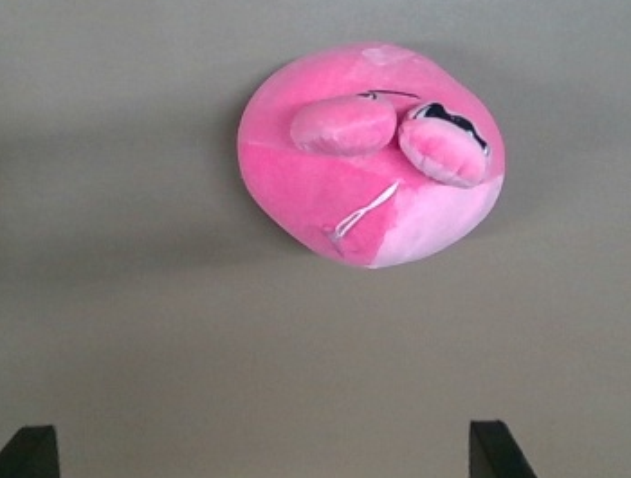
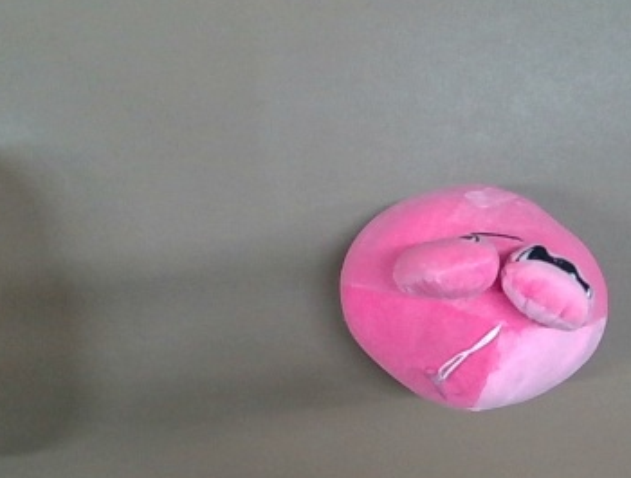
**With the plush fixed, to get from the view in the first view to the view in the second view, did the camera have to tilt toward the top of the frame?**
yes

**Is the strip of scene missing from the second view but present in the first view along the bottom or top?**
bottom

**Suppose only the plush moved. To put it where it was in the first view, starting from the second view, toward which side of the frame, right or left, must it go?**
left

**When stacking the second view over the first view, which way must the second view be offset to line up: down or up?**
up

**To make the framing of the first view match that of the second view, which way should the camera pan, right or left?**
left

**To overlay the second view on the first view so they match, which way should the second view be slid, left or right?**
left

